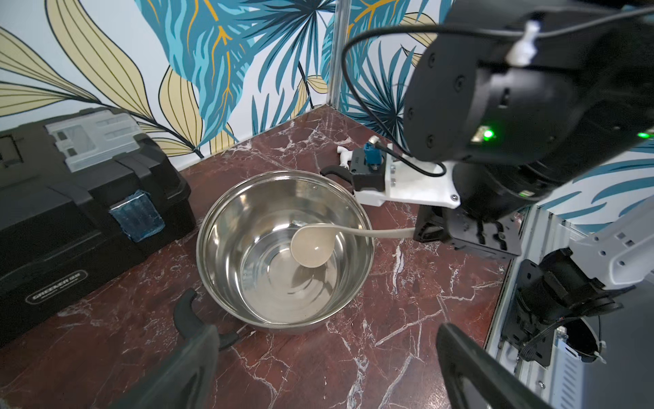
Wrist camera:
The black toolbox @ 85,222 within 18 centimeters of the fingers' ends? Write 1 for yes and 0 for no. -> 0
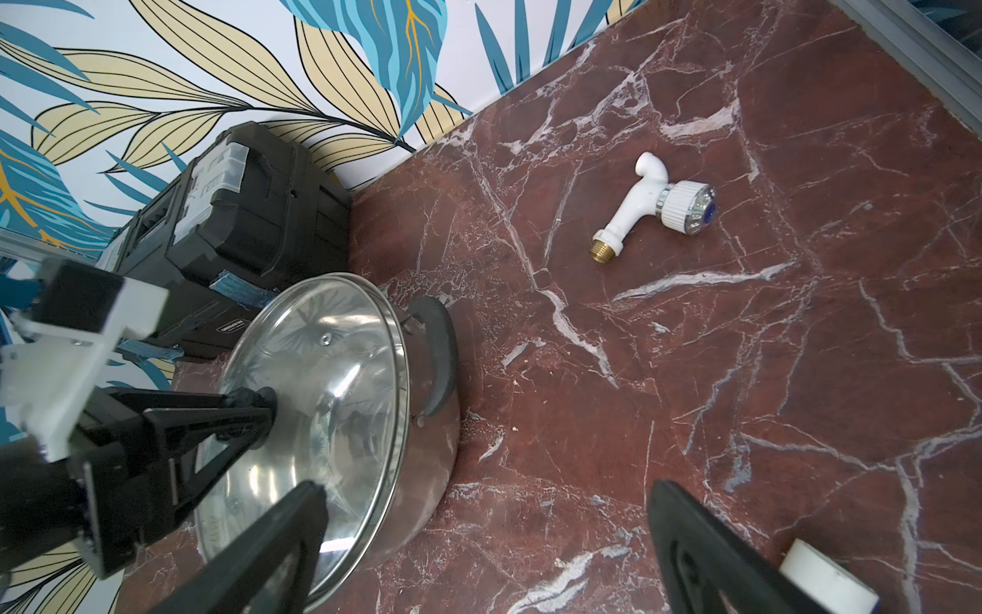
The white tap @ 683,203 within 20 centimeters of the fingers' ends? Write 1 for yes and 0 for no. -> 0
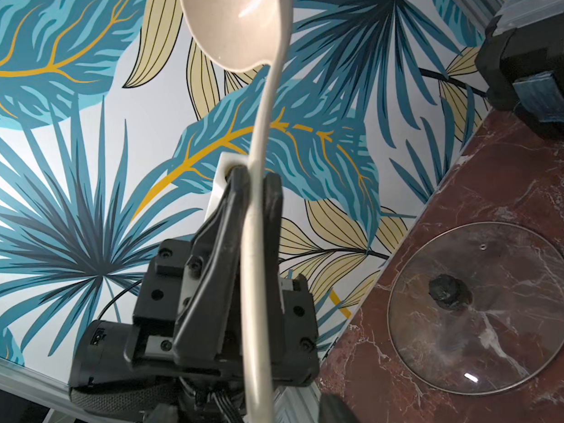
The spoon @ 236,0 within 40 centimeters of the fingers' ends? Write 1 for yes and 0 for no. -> 1
